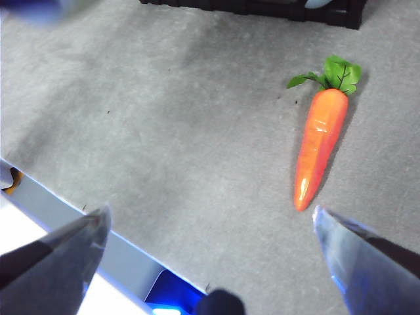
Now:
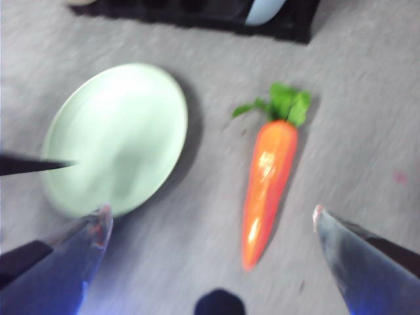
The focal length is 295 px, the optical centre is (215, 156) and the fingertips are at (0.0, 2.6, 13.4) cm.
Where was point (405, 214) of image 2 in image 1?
out of view
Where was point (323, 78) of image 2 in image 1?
[372, 57]
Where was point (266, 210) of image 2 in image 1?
[316, 165]
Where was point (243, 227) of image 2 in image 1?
[295, 178]
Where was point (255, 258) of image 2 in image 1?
[306, 203]
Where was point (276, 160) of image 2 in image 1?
[328, 121]
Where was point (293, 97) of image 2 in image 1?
[345, 68]
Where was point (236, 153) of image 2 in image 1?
[288, 119]
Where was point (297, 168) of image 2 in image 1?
[346, 131]
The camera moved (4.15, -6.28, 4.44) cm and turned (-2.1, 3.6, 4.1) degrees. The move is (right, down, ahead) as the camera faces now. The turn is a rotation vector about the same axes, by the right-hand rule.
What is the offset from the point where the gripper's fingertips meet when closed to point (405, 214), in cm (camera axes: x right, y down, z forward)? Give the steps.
Same point in image 1: out of view, so can't triangulate
Depth ≈ 26.5 cm
Right of the camera = (x - centre x) · depth / focal length = (405 - 215) · 26.5 / 295 = 17.1 cm
Down from the camera = (y - centre y) · depth / focal length = (214 - 156) · 26.5 / 295 = 5.2 cm
From the fingertips = (right, down, depth) - fingertips = (17.1, 5.2, 26.5) - (0.0, 2.6, 13.4) = (17.1, 2.6, 13.1) cm
Would the fingertips close on that exact spot? no
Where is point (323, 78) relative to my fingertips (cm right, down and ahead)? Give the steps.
Same point in image 1: (372, 57)
Lens distortion: small
Corrected for the turn = (372, 57) rotated by (2.1, -3.6, -4.1) degrees = (343, 38)
Disparity in y = 38 - 78 = -40 px
Pixels from centre = 38 - 156 = -118 px
Depth = (focal length · move down - pixels from centre · move ahead) / disparity = (295 · (-6.28) - (-118) · 4.44) / (-40) = (-1852.6 - (-523.92)) / (-40) = -1328.68 / (-40) = 33.2 cm
Right of the camera = (x - centre x) · depth / focal length = (323 - 215) · 33.2 / 295 = 12.2 cm
Down from the camera = (y - centre y) · depth / focal length = (78 - 156) · 33.2 / 295 = -8.8 cm
From the fingertips = (right, down, depth) - fingertips = (12.2, -8.8, 33.2) - (0.0, 2.6, 13.4) = (12.2, -11.4, 19.8) cm
Would the fingertips close on that exact spot? no
